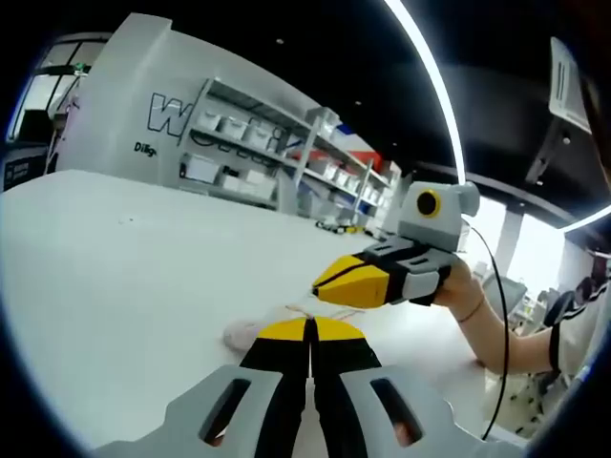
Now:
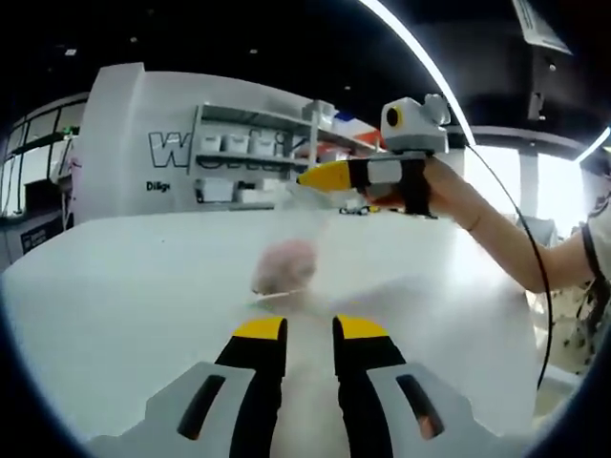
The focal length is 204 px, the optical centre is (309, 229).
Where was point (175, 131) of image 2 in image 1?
[178, 98]
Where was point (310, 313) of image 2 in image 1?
hidden
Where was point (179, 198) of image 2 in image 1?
[163, 168]
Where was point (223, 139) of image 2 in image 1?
[222, 120]
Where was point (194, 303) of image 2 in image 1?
[150, 314]
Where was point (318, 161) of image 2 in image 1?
[307, 167]
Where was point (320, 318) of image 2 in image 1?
hidden
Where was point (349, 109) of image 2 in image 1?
[353, 124]
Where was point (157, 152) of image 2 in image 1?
[154, 114]
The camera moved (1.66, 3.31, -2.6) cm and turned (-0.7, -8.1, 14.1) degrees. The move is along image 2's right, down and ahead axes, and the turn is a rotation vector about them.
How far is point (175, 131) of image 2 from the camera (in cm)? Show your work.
In image 1: (178, 98)
Lens distortion: too large to triangulate
Depth ~ 209.8 cm
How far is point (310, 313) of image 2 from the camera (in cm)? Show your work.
In image 1: hidden, so can't triangulate
Depth ~ 19.9 cm
